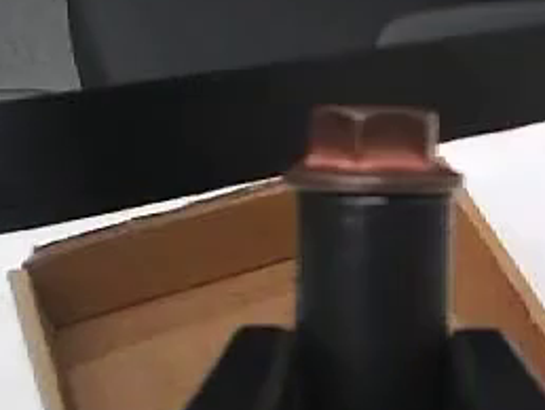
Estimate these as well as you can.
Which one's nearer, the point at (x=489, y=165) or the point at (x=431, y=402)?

The point at (x=431, y=402).

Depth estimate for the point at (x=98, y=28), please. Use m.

0.917 m.

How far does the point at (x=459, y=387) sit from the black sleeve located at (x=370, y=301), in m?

0.013 m.

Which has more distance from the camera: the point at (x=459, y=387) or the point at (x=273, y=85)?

The point at (x=273, y=85).

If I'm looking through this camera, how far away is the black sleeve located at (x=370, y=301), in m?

0.109 m.

